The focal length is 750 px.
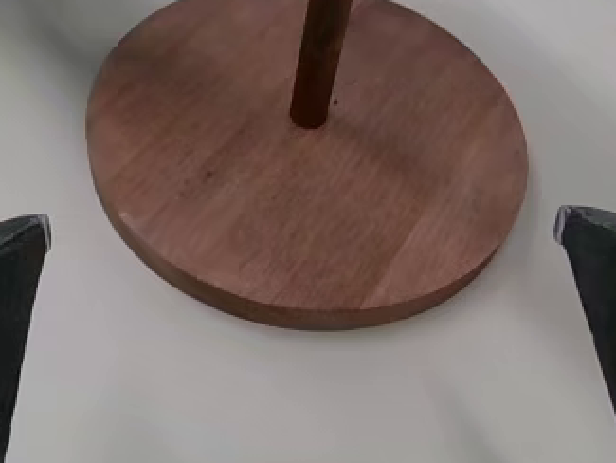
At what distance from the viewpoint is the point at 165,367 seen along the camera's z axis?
19.2cm

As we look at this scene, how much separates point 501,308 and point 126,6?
6.58 inches

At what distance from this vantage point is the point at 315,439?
0.614 ft

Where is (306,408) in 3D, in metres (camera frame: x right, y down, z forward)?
(-0.001, 0.044, 0.192)

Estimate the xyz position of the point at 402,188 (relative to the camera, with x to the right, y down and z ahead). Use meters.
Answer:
(0.028, -0.013, 0.227)

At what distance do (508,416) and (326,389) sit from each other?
4.6 centimetres

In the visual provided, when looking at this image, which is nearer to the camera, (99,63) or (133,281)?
(133,281)

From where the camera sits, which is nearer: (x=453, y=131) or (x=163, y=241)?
(x=163, y=241)

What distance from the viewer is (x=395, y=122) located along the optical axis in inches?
9.52

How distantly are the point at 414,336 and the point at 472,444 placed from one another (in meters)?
0.031

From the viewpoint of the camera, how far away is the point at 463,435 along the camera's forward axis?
19.4 cm

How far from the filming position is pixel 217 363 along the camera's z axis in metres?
0.195

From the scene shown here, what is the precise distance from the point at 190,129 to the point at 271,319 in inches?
2.57

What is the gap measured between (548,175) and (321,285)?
3.72 inches

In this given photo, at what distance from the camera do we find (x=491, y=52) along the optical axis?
0.931ft

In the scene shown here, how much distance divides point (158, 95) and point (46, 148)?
0.039 meters

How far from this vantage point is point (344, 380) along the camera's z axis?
198 mm

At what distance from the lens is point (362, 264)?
209 millimetres

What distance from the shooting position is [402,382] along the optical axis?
20.1 cm

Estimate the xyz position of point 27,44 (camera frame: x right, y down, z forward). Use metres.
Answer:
(-0.098, -0.065, 0.249)
